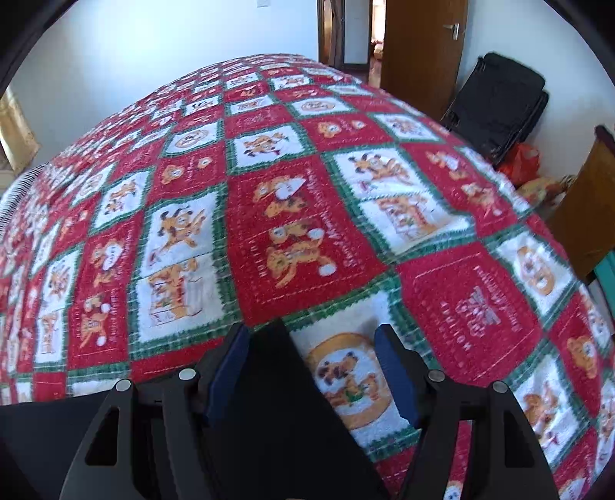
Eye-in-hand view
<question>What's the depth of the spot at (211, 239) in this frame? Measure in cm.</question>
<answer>17.7 cm</answer>
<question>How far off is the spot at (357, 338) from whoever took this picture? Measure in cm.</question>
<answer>12.5 cm</answer>
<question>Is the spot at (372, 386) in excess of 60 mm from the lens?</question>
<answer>Yes</answer>
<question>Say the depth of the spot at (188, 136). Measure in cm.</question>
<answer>28.1 cm</answer>
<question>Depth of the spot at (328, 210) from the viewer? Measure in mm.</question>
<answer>182 mm</answer>
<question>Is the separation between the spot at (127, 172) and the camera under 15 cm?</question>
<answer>No</answer>
